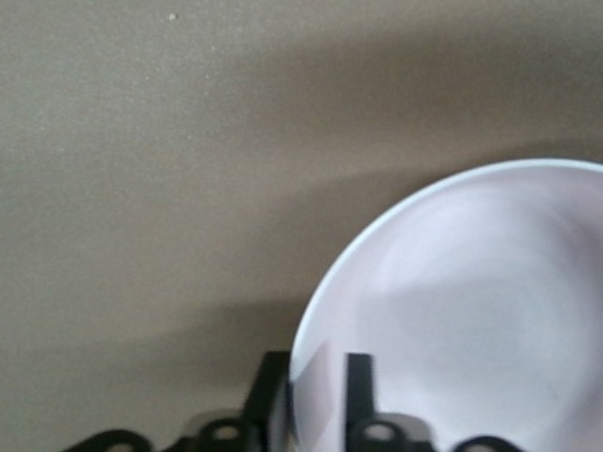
The range from the camera to the pink bowl seen at (x=554, y=334) is 18.0 cm.
Relative to the camera, the surface at (x=401, y=75) sits at a depth of 17.8 cm.
Of the surface at (x=560, y=171) and the surface at (x=232, y=295), the more distant from the viewpoint is the surface at (x=232, y=295).
Seen from the camera, the surface at (x=212, y=356) lies at a depth of 20.3 cm.
The 3D distance between the surface at (x=212, y=356) and the pink bowl seen at (x=554, y=334) comes to 10.8 cm.
The distance from the camera to the surface at (x=254, y=126) comes out to 18.5 cm.
In camera coordinates, the surface at (x=550, y=264) has a depth of 17.4 cm.
